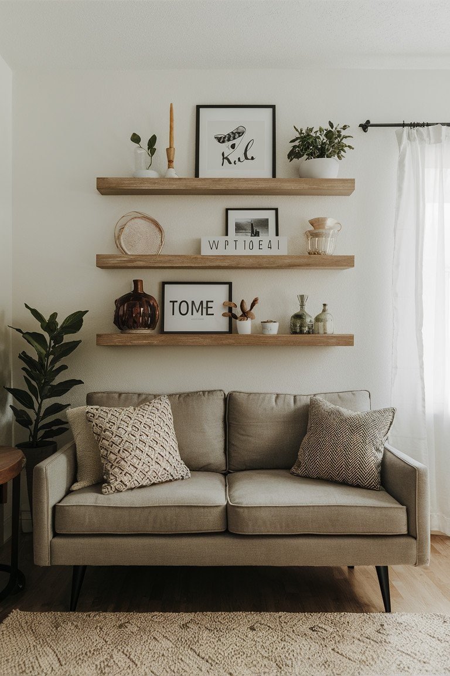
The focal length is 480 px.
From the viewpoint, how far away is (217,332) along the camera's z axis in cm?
292

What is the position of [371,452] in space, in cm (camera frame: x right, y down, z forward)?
(69, 54, 225)

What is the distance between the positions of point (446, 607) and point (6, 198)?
3.18m

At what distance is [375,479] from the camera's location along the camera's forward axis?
7.27 feet

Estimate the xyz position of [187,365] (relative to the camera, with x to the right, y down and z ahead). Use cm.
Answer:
(-24, 17, 298)

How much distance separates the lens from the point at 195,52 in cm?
279

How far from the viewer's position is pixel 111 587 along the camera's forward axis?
2.26 meters

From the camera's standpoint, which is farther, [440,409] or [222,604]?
[440,409]

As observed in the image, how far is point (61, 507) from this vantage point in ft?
6.72

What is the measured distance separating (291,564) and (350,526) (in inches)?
11.8

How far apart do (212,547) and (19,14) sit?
2.77m

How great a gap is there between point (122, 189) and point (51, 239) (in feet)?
1.86

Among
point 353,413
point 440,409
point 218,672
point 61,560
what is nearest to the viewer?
point 218,672

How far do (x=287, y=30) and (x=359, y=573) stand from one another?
288cm

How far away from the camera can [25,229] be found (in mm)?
2979

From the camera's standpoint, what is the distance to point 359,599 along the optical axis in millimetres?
2176

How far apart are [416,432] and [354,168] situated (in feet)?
5.43

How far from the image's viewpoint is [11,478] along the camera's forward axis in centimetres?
213

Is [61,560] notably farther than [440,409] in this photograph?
No

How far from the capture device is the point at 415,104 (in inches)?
117

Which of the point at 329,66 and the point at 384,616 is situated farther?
the point at 329,66

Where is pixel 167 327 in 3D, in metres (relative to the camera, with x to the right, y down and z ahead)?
(-0.36, -0.06, 2.94)

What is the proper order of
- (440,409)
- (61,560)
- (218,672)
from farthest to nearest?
(440,409) > (61,560) > (218,672)
